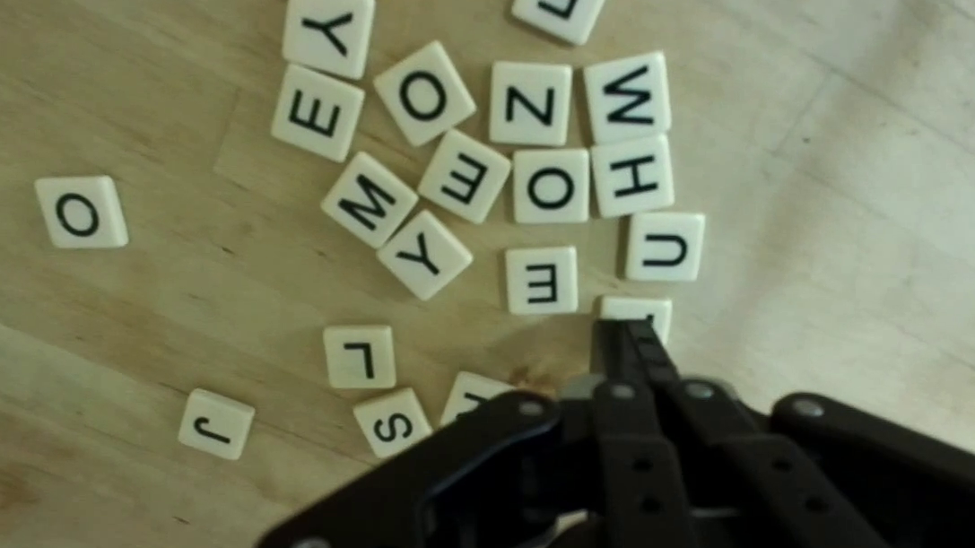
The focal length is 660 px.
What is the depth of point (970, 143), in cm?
16.3
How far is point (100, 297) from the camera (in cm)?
18.3
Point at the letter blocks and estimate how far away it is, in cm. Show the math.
Pixel: (551, 187)
Opposite edges: (513, 187), (589, 185)
Size in the image = √((589 − 513)² + (187 − 185)²) = 76 px
Real size ≈ 1.9 cm
Depth = focal length × real size / size in the image = 660 × 1.9 / 76 = 16.5 cm
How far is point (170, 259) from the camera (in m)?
0.178
